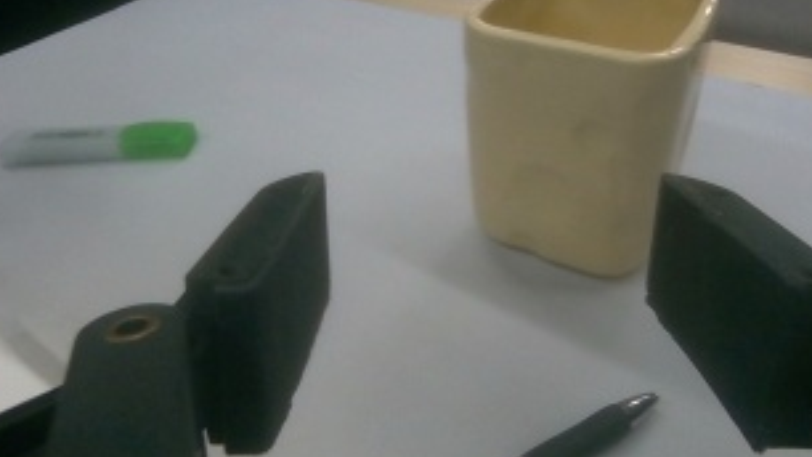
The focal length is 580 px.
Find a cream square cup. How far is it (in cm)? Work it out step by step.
Position in the image: (590, 112)
Endpoints: (467, 85), (685, 134)
Size in the image = sqrt((685 - 467)**2 + (134 - 85)**2) = 223 px
Physical size ~ 8.4 cm
Distance = focal length * physical size / size in the image = 580 * 8.4 / 223 = 21.8 cm
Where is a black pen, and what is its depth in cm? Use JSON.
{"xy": [566, 447], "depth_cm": 19.1}
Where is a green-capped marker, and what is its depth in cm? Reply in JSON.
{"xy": [102, 144], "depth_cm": 35.4}
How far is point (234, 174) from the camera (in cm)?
33.9
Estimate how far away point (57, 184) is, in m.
0.34
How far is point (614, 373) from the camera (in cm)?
22.3
